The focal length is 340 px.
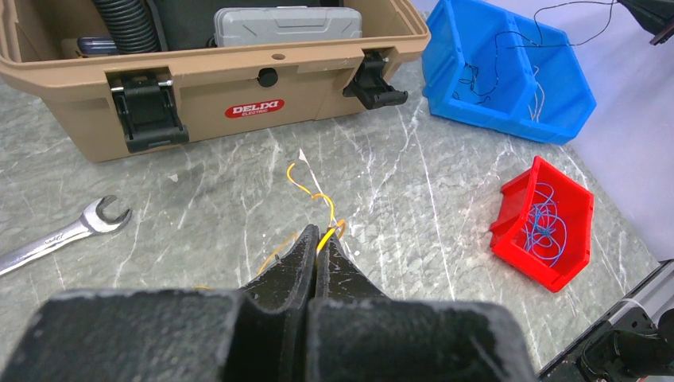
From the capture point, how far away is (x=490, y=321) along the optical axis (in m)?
0.03

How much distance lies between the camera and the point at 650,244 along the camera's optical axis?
702 millimetres

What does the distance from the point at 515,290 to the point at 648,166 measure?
0.42 metres

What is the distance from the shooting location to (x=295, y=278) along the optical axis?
88 mm

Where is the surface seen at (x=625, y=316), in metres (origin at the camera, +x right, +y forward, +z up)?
(0.487, 0.570, -0.207)

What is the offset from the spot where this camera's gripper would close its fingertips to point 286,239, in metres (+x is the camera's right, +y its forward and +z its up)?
(-0.059, 0.300, -0.044)

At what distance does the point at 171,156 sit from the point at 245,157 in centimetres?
9.5

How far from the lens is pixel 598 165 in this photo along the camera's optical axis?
744 millimetres

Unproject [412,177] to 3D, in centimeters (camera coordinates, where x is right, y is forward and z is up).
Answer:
(12.5, 56.3, 2.6)

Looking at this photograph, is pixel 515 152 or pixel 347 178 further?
pixel 515 152

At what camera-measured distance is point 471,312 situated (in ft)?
0.11

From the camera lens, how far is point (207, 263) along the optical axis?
15.98 inches

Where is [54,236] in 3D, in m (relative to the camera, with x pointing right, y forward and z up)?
(-0.302, 0.363, -0.047)

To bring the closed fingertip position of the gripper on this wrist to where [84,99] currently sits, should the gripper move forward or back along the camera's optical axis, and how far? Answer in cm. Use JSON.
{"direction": "forward", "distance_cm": 13.5}

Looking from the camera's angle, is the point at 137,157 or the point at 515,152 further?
the point at 515,152

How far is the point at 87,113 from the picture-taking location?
325mm

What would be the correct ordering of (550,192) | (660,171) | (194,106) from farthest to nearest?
(660,171) > (550,192) > (194,106)

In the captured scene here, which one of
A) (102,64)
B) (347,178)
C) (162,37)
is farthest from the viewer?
(347,178)

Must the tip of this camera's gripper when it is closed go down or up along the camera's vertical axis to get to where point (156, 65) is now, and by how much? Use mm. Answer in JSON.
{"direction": "up", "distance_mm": 129}

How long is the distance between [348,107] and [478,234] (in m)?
0.29

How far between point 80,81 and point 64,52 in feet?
0.83

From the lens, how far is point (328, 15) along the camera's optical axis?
44.9 centimetres

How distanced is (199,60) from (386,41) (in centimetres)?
21.9

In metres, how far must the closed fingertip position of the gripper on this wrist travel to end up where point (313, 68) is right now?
0.28

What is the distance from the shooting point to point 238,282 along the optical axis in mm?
408

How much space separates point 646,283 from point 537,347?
32.6 cm

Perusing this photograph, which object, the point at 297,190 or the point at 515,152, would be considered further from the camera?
the point at 515,152
